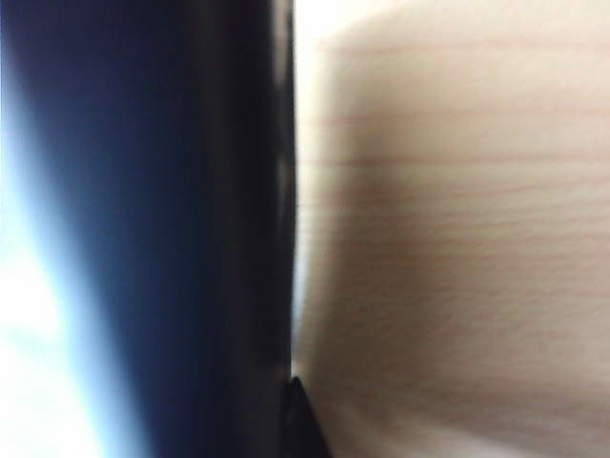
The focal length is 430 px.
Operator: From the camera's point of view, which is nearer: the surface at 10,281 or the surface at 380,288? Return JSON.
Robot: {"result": "surface at 380,288"}
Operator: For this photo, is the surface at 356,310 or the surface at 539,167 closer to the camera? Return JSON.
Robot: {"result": "surface at 539,167"}
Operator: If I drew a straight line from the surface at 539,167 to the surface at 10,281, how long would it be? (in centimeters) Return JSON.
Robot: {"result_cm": 18}
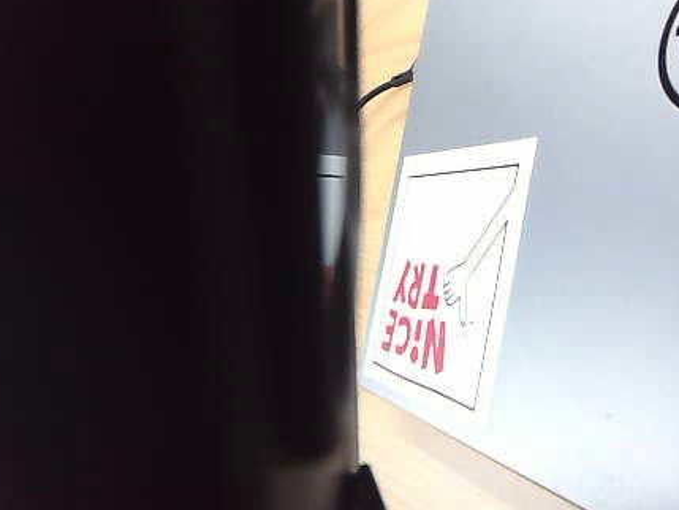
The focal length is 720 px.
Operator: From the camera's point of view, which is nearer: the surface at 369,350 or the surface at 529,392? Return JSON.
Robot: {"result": "surface at 529,392"}
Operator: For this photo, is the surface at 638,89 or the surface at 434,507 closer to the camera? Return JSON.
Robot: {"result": "surface at 638,89"}
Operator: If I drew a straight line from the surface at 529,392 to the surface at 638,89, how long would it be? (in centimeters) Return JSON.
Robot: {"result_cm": 8}
